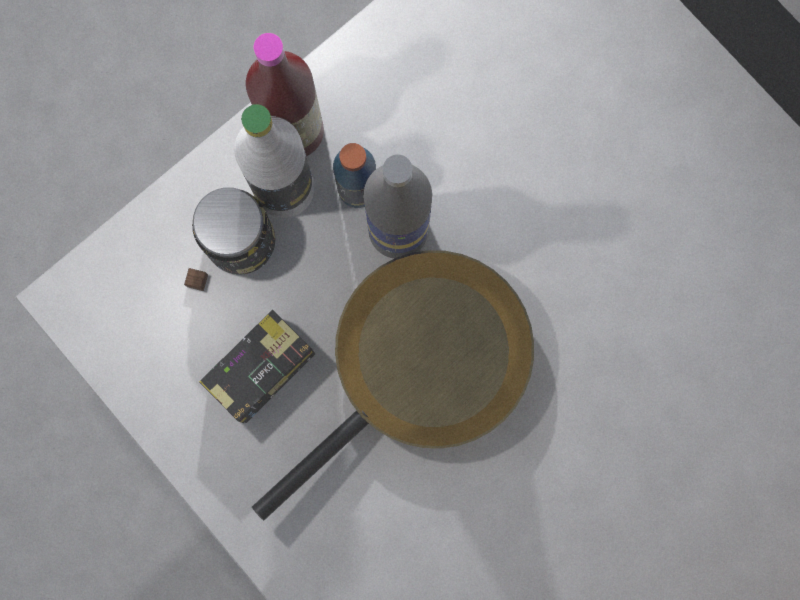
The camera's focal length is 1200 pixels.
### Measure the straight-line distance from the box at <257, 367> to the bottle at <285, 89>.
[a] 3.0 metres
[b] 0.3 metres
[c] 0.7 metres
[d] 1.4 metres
[b]

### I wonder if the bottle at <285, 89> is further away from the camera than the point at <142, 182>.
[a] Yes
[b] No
[b]

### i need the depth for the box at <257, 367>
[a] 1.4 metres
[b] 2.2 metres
[a]

